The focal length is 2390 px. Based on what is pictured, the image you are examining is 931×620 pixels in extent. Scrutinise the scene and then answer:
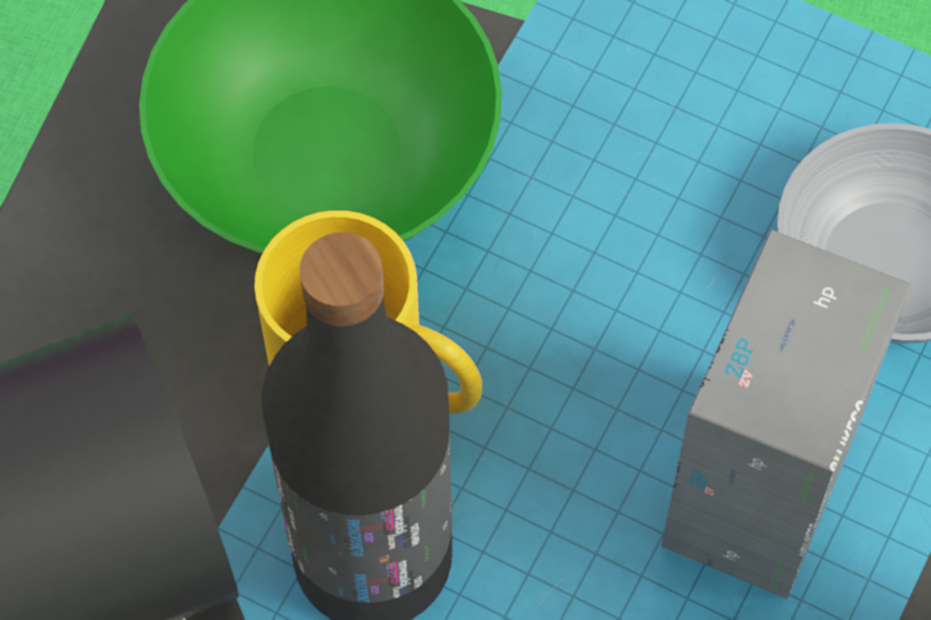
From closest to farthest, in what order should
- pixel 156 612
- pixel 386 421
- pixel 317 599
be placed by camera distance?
1. pixel 156 612
2. pixel 386 421
3. pixel 317 599

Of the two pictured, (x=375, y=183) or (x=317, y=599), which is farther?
(x=375, y=183)

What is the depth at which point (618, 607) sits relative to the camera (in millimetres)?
1124

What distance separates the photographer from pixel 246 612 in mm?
1123

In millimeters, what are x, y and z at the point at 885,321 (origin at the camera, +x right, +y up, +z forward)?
(178, -5, 1009)

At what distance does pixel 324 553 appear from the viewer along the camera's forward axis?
103.7 centimetres

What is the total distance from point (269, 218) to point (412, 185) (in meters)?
0.07

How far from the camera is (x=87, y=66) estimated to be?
1256 mm

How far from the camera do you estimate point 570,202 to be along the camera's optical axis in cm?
121.8

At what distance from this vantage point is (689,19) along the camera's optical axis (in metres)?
1.27

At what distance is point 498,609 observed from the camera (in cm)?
112.3

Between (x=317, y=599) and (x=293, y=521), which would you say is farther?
(x=317, y=599)

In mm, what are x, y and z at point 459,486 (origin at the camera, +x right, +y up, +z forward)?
(-3, -85, 1151)

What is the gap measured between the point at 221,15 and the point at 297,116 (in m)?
0.07

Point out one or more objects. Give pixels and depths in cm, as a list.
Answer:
- bowl [319,111]: 123.7 cm
- box [780,411]: 99.1 cm

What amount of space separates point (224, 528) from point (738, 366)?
0.28m

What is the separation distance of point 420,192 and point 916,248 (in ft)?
0.83

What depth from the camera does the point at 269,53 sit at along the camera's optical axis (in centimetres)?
124.0
